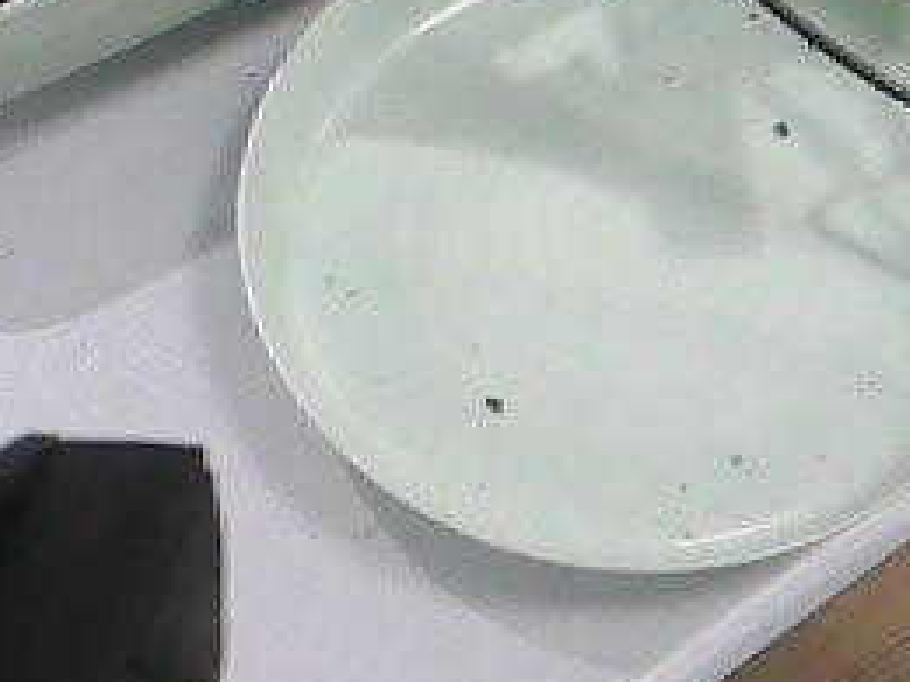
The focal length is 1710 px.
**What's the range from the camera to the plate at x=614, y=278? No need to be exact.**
The depth of the plate at x=614, y=278 is 40 centimetres.

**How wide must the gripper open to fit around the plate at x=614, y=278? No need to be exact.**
The plate at x=614, y=278 is approximately 18 centimetres in width.

